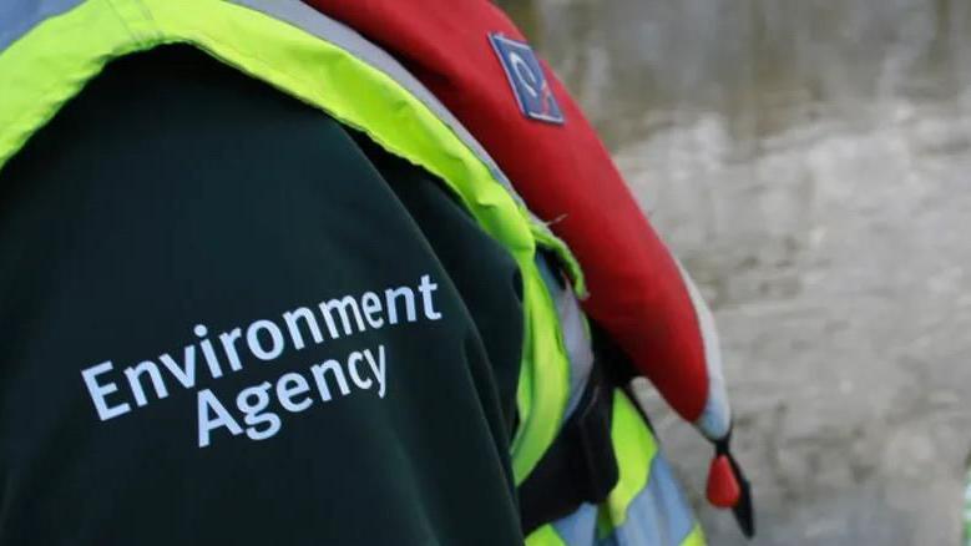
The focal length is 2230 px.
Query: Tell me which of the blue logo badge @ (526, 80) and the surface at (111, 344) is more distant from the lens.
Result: The blue logo badge @ (526, 80).
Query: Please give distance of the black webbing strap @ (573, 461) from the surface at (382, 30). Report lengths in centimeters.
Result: 30.2 centimeters.
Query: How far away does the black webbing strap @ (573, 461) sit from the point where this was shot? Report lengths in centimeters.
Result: 136.4 centimeters.
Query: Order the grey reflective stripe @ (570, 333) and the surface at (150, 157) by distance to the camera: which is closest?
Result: The surface at (150, 157).
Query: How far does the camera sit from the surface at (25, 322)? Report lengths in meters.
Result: 1.042 meters.
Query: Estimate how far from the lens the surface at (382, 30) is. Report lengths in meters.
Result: 1.238 meters.
